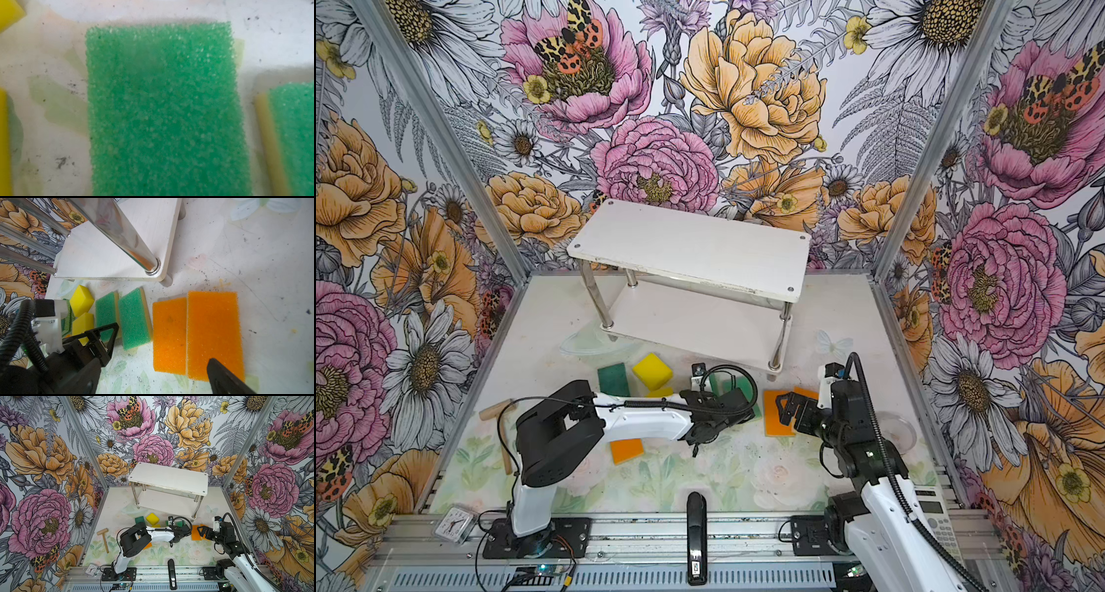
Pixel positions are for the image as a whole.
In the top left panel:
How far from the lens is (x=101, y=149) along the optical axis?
0.293 ft

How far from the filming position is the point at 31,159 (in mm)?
108

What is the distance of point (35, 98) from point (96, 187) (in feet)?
0.194

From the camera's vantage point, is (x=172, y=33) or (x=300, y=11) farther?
(x=300, y=11)

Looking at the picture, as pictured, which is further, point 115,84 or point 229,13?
point 229,13

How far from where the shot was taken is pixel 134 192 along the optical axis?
0.085 metres

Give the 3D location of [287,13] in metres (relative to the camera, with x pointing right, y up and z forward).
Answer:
(0.077, 0.047, 0.132)

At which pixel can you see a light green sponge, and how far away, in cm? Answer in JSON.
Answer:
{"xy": [169, 161], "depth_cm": 8.8}

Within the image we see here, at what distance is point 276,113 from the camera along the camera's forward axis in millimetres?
100

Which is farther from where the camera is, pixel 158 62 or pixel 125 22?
pixel 125 22

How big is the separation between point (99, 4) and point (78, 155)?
0.080 meters

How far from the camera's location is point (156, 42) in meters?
0.100

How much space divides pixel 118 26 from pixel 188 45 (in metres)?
0.047

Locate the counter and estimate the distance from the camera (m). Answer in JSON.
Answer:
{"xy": [290, 20], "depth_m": 0.131}

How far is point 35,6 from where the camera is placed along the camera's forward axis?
12.7 cm

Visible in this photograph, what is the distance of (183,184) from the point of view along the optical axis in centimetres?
8.6

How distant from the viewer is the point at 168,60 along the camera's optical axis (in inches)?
3.87

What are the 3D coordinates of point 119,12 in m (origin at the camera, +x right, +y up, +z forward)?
(-0.022, 0.045, 0.128)

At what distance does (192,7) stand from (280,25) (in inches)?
2.08
